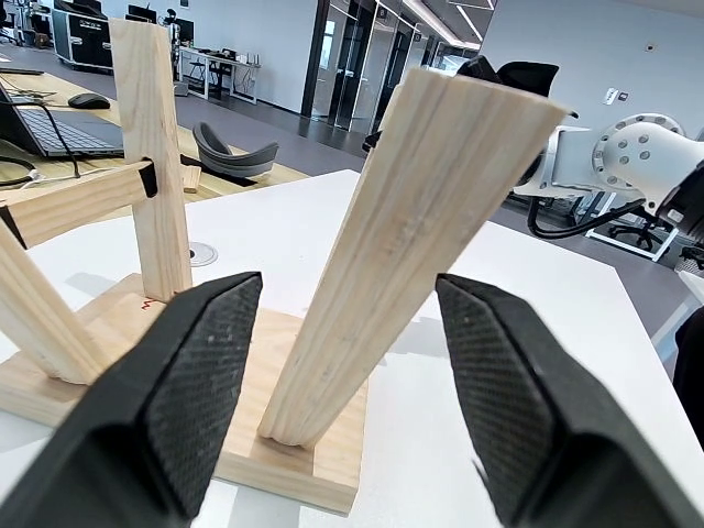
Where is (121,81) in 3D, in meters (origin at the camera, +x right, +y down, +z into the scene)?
(-0.130, -0.108, 0.189)

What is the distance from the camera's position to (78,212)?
171 mm

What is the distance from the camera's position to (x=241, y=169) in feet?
2.237

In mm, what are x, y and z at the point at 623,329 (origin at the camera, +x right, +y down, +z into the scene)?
(419, 88, 511)

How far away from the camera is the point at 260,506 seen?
0.195 m

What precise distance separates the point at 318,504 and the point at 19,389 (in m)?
0.185

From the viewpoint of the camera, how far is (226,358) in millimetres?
77

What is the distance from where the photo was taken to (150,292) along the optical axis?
10.10 inches

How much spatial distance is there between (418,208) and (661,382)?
0.513 metres

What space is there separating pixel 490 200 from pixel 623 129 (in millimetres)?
253

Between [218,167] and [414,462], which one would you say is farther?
[218,167]

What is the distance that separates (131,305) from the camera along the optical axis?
250 mm

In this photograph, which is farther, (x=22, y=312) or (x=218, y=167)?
(x=218, y=167)

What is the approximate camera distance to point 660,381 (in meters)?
0.417

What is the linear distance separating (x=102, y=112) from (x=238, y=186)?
22.83 inches

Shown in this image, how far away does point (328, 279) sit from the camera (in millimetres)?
115

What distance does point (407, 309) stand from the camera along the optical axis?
0.116 m

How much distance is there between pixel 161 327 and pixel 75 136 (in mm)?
807

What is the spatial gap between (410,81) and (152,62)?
0.175 metres

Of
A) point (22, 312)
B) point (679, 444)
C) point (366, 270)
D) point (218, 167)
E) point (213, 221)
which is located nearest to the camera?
point (366, 270)

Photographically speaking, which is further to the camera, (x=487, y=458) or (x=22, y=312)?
(x=22, y=312)

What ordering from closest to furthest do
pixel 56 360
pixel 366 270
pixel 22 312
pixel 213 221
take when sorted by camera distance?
pixel 366 270
pixel 22 312
pixel 56 360
pixel 213 221

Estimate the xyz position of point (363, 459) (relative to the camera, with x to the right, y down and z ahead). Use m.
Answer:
(0.010, 0.132, 0.236)
